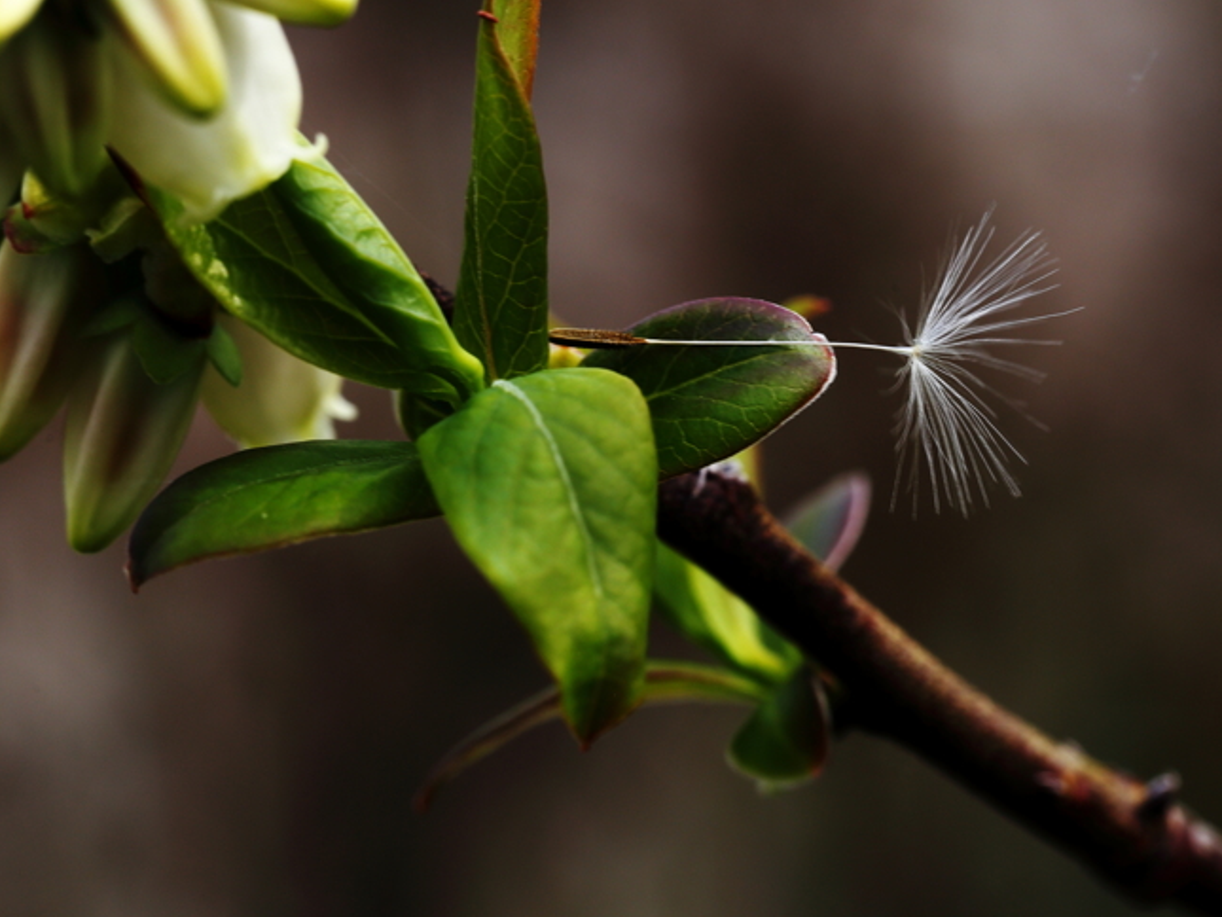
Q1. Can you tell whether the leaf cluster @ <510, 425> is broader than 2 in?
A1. no

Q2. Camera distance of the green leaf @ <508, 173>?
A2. roughly 2.4 in

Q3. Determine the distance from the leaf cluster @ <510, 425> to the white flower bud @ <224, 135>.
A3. roughly 0.5 in

